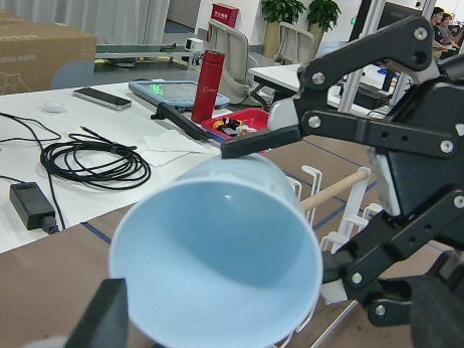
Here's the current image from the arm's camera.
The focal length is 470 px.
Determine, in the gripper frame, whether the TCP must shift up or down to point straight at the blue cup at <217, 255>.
down

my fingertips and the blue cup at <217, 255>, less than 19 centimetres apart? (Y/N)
Y

